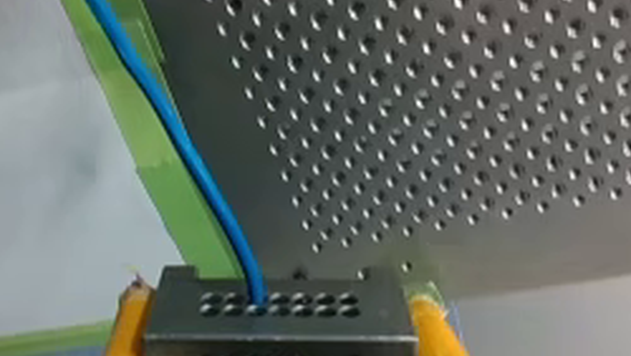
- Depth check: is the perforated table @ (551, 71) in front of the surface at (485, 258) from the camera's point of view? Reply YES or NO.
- YES
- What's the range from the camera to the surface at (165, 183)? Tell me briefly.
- Its depth is about 0.47 metres.
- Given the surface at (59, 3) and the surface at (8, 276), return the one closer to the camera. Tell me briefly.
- I'd say the surface at (59, 3).
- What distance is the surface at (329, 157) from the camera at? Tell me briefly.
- Close to 0.45 metres.
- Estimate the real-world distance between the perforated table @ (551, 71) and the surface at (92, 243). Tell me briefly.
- Close to 0.31 metres.
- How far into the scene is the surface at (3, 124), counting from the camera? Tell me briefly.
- 0.46 metres or so.
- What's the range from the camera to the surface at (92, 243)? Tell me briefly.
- Roughly 0.51 metres from the viewpoint.
